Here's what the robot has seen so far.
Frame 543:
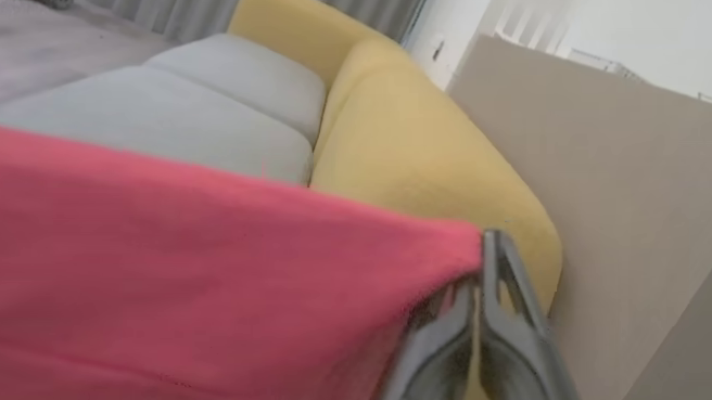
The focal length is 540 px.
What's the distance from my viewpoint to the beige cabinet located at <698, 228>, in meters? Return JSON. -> {"value_m": 0.52}
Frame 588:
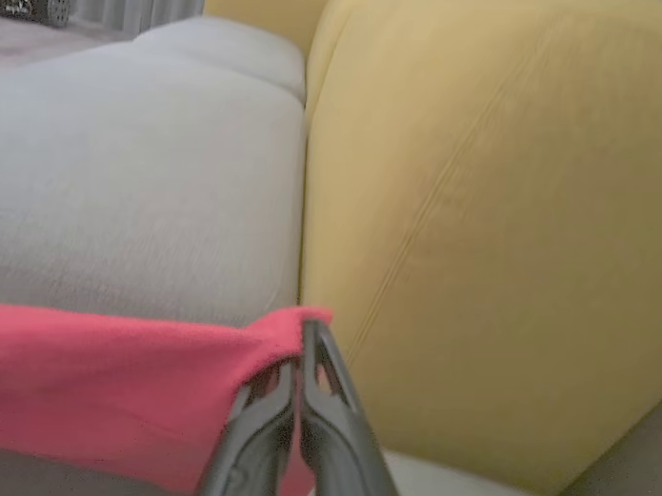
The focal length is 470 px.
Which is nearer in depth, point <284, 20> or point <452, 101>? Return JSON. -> {"value": "point <452, 101>"}
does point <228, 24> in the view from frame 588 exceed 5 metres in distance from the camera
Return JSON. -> {"value": false}
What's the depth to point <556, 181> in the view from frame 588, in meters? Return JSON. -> {"value_m": 0.32}
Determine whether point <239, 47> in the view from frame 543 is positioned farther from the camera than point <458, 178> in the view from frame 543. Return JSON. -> {"value": true}
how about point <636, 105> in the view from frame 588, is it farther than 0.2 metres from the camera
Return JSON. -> {"value": true}
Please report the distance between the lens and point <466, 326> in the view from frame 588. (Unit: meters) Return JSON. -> {"value_m": 0.37}
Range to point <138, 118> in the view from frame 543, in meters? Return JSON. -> {"value_m": 1.22}
